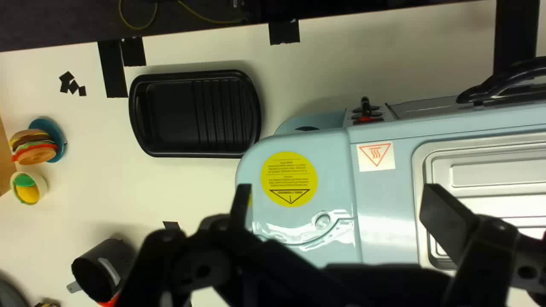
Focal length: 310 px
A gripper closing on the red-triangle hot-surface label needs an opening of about thirty-six millimetres.
